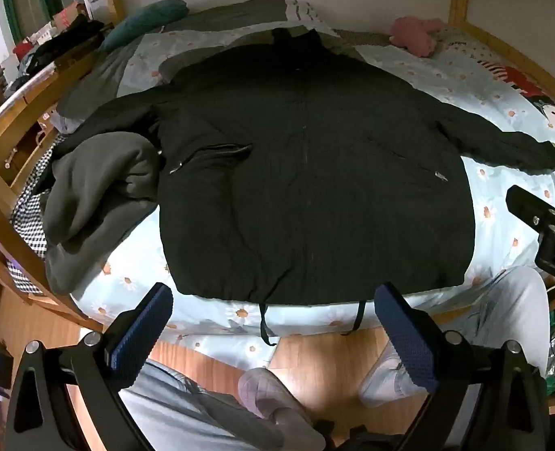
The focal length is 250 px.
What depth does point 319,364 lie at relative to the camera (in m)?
0.643

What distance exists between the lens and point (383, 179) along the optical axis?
35.2 cm

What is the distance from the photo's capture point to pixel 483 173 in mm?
371

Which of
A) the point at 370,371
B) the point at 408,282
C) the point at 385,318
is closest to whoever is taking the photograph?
the point at 385,318

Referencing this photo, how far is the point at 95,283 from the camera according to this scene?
0.338 metres

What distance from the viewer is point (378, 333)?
26.48 inches

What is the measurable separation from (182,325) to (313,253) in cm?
25.4

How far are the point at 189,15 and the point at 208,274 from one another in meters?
1.120

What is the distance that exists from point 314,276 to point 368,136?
0.256m

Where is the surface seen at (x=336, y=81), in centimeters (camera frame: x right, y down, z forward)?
(13.1, -31.8, 47.8)

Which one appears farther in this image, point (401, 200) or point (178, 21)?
point (178, 21)

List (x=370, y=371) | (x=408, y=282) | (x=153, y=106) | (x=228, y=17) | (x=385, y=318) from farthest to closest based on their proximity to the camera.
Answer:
(x=228, y=17), (x=370, y=371), (x=153, y=106), (x=408, y=282), (x=385, y=318)

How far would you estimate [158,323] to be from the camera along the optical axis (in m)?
0.092

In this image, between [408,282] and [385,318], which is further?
[408,282]

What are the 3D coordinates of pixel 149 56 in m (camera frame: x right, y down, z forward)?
(-0.414, -0.537, 0.588)

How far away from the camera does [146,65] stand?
57.2cm

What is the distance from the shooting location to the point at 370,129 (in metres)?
0.398

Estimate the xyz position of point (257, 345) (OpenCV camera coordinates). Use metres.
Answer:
(-0.061, 0.359, 0.686)

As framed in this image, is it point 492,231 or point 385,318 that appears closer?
point 385,318

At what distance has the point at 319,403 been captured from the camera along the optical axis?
57.5cm

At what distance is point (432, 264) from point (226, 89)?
0.482 meters

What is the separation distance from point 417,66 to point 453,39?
317 mm

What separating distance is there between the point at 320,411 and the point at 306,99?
79.4 cm
